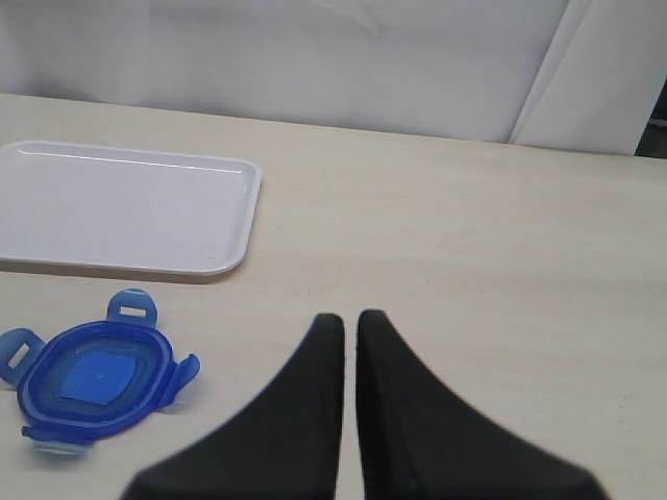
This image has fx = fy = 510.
the point at (39, 244) observed depth	16.9in.
the point at (147, 133) observed depth	24.5in.
the point at (290, 218) observed depth	20.0in.
the point at (158, 446) observed depth	11.7in.
the point at (301, 403) observed depth	3.0in.
